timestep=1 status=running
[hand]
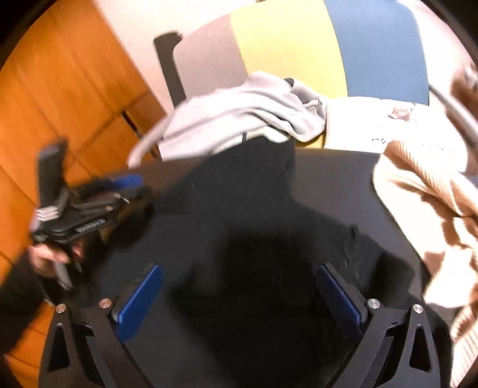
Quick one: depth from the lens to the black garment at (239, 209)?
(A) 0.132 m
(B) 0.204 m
B
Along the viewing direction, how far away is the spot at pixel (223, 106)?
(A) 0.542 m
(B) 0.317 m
A
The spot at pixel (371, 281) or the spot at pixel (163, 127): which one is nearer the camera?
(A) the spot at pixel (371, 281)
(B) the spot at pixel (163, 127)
A
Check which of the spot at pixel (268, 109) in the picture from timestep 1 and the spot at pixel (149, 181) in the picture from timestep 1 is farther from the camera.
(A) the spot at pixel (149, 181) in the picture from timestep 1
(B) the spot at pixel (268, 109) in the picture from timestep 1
B
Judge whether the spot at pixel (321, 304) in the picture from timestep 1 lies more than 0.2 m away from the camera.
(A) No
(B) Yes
A
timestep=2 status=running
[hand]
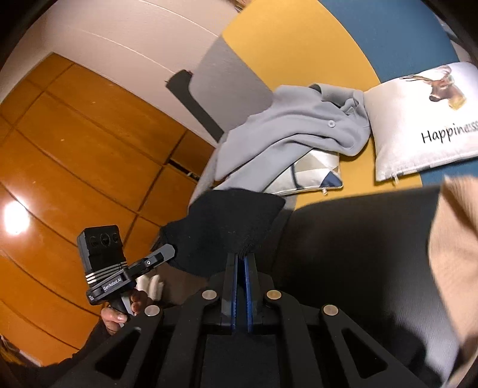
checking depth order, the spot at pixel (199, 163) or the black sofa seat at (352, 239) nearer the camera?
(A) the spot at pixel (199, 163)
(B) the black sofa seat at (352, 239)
B
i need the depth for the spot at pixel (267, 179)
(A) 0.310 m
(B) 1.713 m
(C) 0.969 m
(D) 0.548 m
D
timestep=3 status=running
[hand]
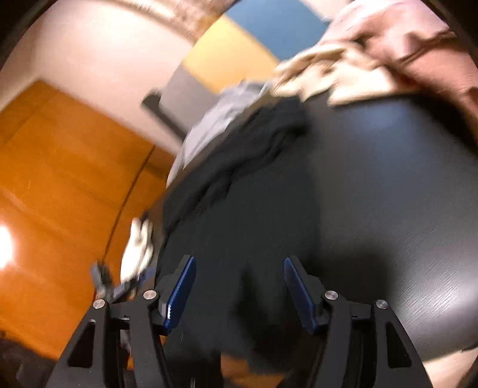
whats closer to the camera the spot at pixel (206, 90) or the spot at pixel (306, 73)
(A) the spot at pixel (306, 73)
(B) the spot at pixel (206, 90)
A
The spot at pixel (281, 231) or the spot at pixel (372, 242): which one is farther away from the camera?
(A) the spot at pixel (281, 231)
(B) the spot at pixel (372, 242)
A
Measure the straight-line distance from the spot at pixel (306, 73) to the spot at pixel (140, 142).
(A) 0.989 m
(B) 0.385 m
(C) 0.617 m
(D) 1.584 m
D
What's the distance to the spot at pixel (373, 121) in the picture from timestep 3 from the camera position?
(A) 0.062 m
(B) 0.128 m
B
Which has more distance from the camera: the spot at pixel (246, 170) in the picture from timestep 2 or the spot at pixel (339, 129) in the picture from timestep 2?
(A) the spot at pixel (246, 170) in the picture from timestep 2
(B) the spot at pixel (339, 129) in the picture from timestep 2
A
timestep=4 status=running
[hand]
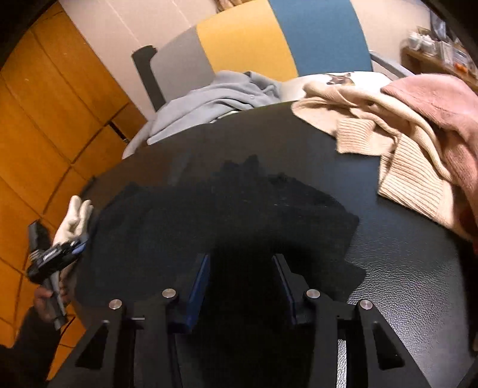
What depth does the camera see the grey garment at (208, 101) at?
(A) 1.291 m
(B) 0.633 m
B
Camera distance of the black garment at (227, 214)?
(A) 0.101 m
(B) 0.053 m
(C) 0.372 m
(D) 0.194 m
D
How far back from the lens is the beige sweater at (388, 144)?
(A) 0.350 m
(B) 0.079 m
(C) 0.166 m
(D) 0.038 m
C
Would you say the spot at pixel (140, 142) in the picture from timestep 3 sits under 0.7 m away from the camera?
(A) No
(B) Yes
A
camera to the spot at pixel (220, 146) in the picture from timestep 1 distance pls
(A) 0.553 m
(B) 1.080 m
A
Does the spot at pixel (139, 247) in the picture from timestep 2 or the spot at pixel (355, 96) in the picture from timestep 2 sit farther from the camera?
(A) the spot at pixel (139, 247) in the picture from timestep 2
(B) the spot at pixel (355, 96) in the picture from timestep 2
A
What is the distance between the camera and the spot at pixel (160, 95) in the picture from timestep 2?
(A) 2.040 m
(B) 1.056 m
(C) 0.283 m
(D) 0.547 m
B
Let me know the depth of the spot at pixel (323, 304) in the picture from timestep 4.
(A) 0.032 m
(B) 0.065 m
B
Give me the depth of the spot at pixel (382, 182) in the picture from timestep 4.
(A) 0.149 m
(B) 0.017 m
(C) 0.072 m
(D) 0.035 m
A
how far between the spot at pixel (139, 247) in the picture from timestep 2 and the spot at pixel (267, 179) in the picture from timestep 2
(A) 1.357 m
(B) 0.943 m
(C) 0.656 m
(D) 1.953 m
B
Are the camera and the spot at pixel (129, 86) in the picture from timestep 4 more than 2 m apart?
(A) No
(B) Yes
A
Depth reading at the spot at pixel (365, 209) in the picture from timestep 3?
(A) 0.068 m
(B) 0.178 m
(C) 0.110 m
C
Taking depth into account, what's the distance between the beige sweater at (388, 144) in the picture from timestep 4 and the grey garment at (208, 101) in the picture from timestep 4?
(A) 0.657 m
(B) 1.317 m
A
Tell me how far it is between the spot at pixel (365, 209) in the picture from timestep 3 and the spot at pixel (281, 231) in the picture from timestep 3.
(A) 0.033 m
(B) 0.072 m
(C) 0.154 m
B
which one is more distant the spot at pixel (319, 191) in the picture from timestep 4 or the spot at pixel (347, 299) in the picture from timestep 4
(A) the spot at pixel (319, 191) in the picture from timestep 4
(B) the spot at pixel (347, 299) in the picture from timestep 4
A
